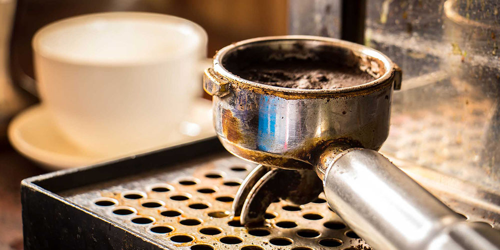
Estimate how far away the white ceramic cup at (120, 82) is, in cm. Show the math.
Edge pixels: (33, 54), (207, 54)
Actual span ≈ 9.8 cm
Span in pixels = 207 - 33 = 174 px
Focal length ≈ 1280 px
Distance from the camera = focal length · actual span / span in pixels = 1280 · 9.8 / 174 = 72.1 cm
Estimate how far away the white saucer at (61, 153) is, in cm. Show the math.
Edge pixels: (7, 138), (214, 129)
Actual span ≈ 12.2 cm
Span in pixels = √((214 - 7)² + (138 - 129)²) = 207 px
Distance from the camera = focal length · actual span / span in pixels = 1280 · 12.2 / 207 = 75.4 cm
